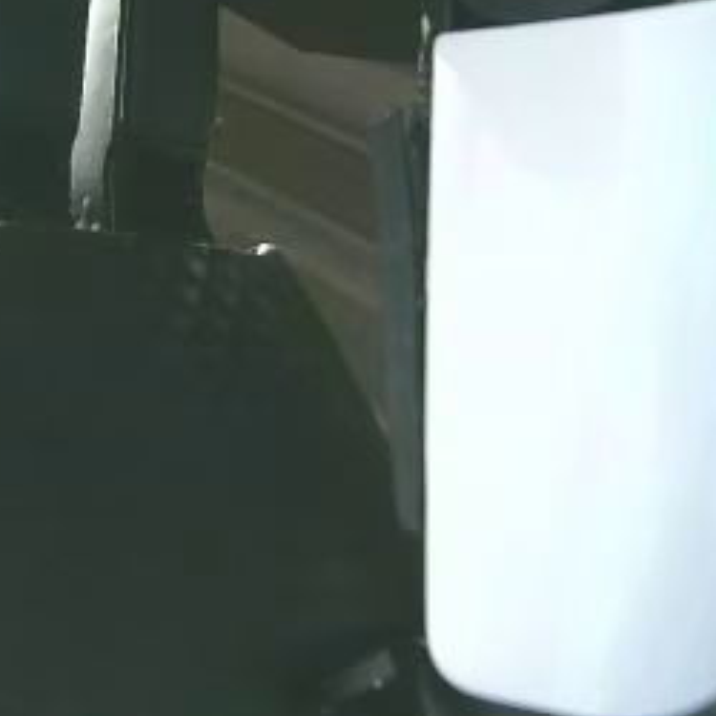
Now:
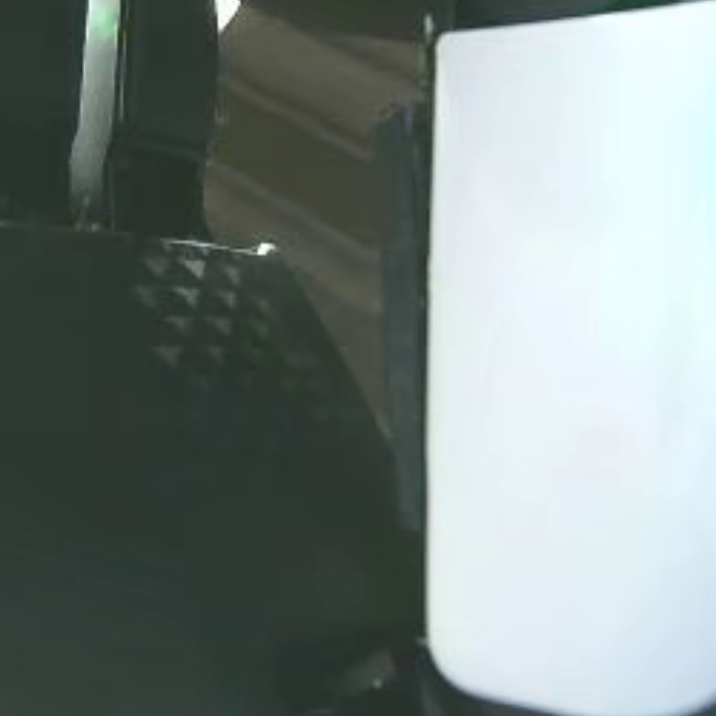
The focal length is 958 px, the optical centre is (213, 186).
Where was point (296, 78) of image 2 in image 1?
[292, 69]
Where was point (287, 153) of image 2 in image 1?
[287, 145]
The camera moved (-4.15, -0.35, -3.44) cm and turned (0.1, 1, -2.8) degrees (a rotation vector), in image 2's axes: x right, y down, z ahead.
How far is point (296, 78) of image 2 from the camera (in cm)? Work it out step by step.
Same point in image 1: (292, 69)
Lens distortion: small
With the camera's turn undone = (292, 69) rotated by (-0.1, -1, 2.8) degrees = (281, 74)
Shift in x = 281 - 296 = -15 px
Pixels from centre = 281 - 213 = 68 px
Depth = (focal length * move right - pixels from centre * move ahead) / shift = (958 * (-4.15) - 68 * (-3.44)) / (-15) = (-3975.7 - (-233.92)) / (-15) = -3741.78 / (-15) = 249.5 cm
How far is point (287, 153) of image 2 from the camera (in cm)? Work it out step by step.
Same point in image 1: (287, 145)
Lens distortion: small
With the camera's turn undone = (287, 145) rotated by (-0.1, -1, 2.8) degrees = (272, 150)
Shift in x = 272 - 287 = -15 px
Pixels from centre = 272 - 213 = 59 px
Depth = (focal length * move right - pixels from centre * move ahead) / shift = (958 * (-4.15) - 59 * (-3.44)) / (-15) = (-3975.7 - (-202.96)) / (-15) = -3772.74 / (-15) = 251.5 cm
